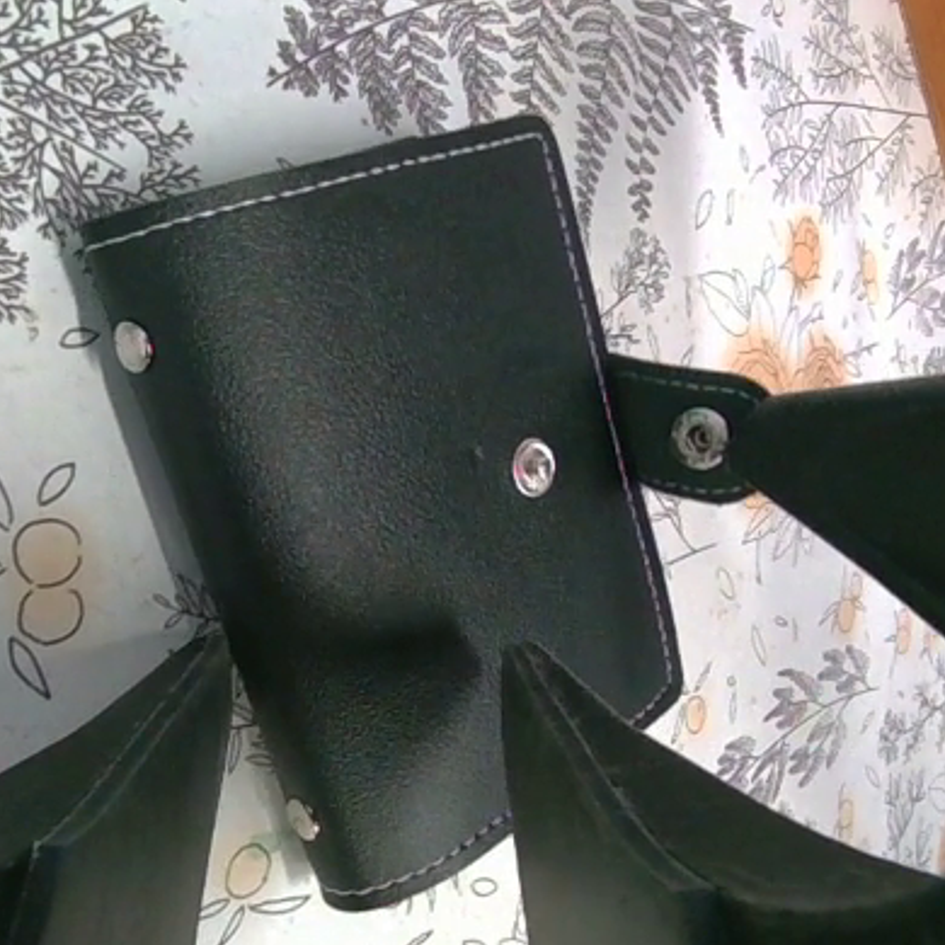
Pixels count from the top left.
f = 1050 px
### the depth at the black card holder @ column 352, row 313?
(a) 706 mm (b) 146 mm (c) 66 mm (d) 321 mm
b

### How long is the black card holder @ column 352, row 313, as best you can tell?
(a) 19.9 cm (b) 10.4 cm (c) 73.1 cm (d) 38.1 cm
b

